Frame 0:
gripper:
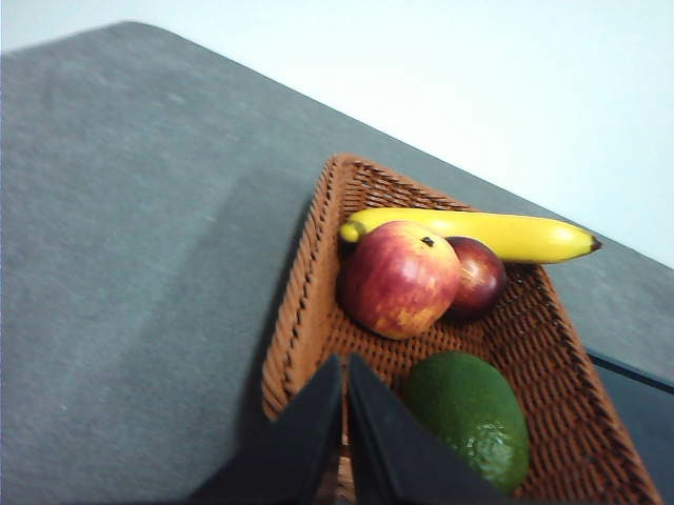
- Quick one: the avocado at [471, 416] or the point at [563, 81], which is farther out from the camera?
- the point at [563, 81]
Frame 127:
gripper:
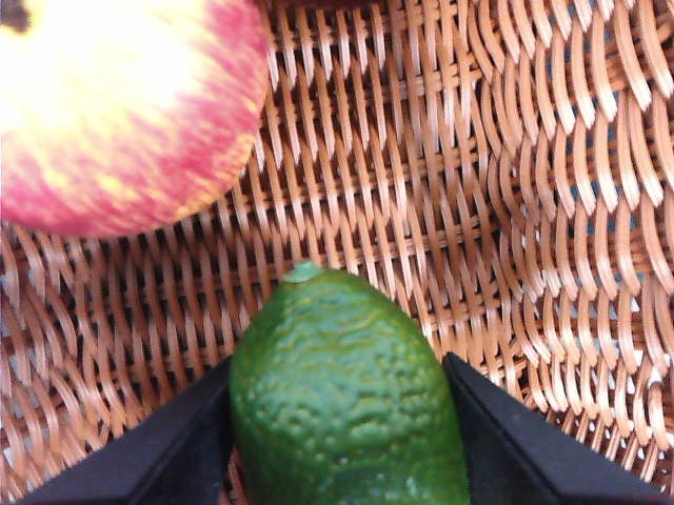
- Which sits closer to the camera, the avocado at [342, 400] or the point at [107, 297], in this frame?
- the avocado at [342, 400]
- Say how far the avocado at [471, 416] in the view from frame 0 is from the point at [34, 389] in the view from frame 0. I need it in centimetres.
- about 19.1 cm
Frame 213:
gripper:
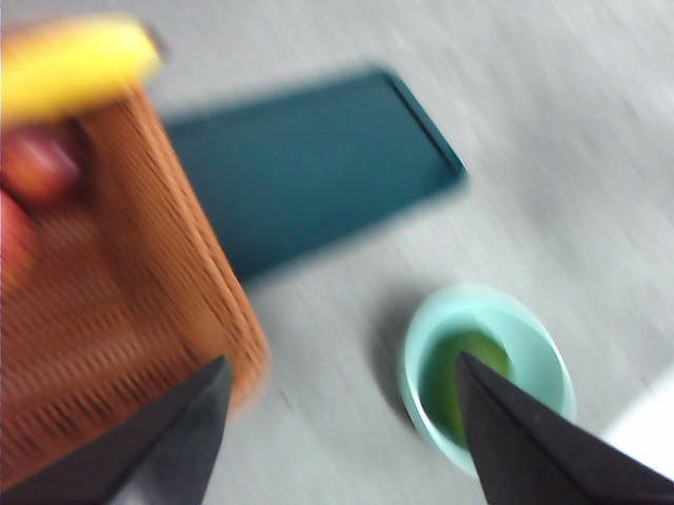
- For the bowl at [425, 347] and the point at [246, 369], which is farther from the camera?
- the bowl at [425, 347]
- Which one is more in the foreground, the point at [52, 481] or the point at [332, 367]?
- the point at [52, 481]
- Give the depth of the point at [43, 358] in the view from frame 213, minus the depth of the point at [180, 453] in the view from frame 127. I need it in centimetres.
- 20.7 cm
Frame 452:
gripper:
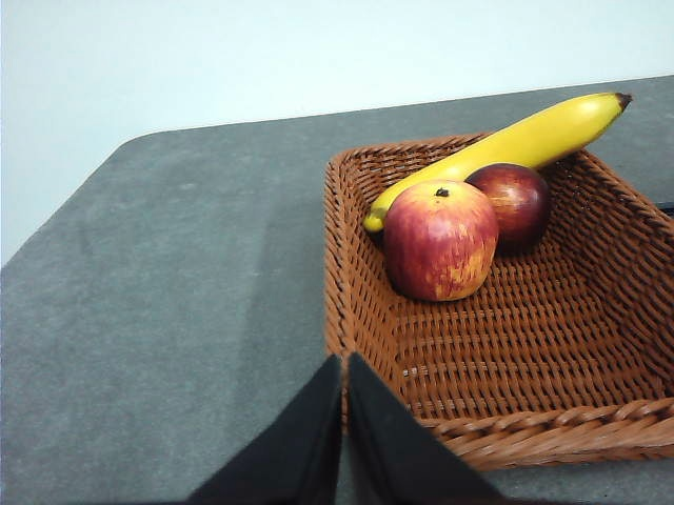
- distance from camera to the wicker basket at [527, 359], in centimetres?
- about 26.3 cm
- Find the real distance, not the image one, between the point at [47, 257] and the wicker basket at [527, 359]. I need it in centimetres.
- about 39.5 cm
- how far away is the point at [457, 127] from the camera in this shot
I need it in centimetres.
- about 60.5 cm
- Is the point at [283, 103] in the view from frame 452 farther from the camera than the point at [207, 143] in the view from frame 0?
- yes
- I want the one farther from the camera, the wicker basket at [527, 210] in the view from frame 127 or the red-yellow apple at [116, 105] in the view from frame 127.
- the wicker basket
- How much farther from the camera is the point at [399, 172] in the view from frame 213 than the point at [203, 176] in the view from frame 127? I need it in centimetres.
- 35.5 cm
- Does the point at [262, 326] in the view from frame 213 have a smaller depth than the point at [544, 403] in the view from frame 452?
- no
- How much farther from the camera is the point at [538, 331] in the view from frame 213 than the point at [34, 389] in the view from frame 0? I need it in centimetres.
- 14.5 cm
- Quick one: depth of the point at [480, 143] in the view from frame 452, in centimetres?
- about 36.8 cm
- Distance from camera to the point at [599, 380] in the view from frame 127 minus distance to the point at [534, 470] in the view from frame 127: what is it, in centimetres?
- about 5.5 cm
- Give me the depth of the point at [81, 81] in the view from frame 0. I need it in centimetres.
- about 43.0 cm
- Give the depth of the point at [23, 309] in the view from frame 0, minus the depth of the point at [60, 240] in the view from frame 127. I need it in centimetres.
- 9.2 cm
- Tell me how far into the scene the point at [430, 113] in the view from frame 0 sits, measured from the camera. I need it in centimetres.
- about 69.2 cm
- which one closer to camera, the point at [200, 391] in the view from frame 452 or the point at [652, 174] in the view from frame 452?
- the point at [200, 391] in the view from frame 452
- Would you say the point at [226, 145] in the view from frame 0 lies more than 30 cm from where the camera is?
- yes
